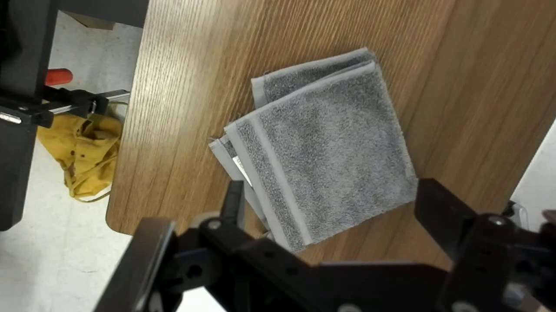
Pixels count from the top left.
The yellow bag at (88, 151) appears at a camera distance of 0.954 metres.
From the viewpoint of this photo, the surface at (469, 118) is 0.361 metres away.
The picture puts the surface at (226, 151) at a depth of 0.357 metres.
The camera is separated from the surface at (4, 280) by 1.215 metres.
